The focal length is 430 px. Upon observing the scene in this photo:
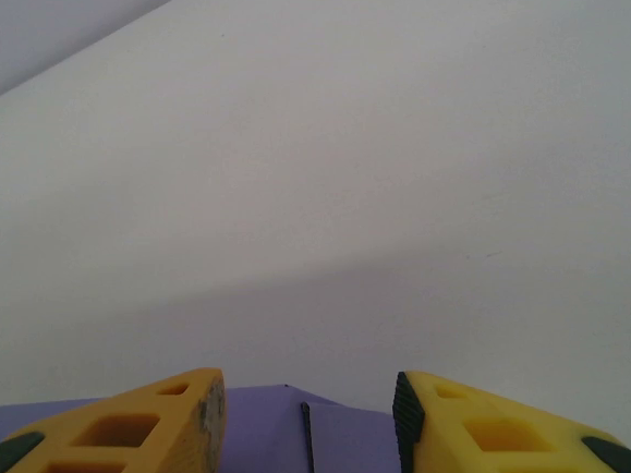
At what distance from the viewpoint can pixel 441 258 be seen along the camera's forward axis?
225mm

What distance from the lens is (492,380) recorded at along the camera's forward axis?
19.3cm

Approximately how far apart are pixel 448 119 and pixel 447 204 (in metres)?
0.059

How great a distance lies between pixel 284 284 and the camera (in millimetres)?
257

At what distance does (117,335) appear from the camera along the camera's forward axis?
0.293m

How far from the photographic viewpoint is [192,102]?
371 mm

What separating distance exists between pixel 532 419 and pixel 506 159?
0.192m

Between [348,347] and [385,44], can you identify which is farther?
[385,44]

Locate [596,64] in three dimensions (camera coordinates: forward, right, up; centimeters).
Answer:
(23.6, 15.6, 9.5)

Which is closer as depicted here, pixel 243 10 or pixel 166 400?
pixel 166 400

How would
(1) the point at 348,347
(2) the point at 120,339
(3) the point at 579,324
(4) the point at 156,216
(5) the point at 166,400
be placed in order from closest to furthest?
(5) the point at 166,400, (3) the point at 579,324, (1) the point at 348,347, (2) the point at 120,339, (4) the point at 156,216

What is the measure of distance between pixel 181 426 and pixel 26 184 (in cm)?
45.9

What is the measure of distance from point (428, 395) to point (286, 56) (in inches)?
12.74

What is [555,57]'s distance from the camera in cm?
24.8

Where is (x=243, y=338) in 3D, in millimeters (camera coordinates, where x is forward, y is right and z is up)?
(253, -43, -61)

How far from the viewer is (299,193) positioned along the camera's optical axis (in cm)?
28.2

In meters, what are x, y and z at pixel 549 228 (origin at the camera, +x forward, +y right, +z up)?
(0.210, 0.116, 0.004)

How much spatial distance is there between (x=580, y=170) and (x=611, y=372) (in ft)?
0.324

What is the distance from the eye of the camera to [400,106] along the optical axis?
27.8 centimetres

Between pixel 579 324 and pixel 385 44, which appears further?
pixel 385 44

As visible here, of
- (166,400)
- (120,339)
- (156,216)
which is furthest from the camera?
(156,216)

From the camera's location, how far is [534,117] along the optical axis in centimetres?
23.8

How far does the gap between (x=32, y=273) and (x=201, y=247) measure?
0.180 meters
